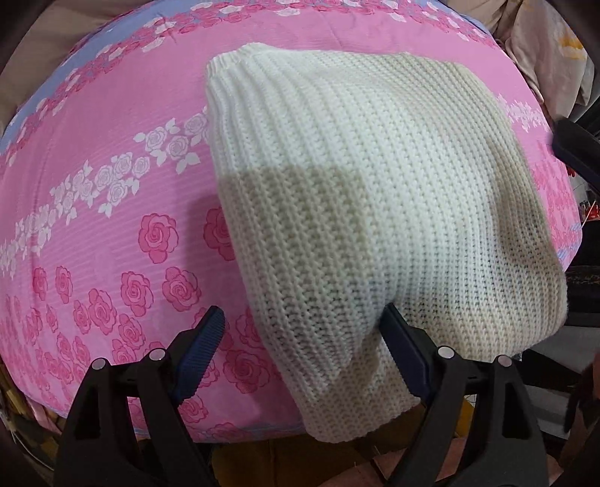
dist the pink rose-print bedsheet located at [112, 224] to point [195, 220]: 8.9 cm
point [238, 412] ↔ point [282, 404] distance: 3.7 cm
